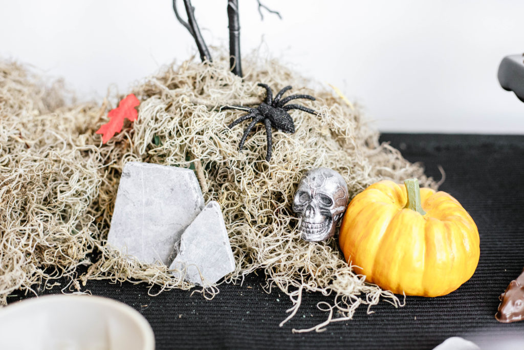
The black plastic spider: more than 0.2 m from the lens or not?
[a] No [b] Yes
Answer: b
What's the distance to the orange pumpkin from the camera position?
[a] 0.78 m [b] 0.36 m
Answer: b
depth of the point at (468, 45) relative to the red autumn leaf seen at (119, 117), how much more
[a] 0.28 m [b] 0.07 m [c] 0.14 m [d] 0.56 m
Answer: c
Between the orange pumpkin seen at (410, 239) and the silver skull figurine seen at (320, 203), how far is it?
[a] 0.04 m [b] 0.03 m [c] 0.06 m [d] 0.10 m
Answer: c
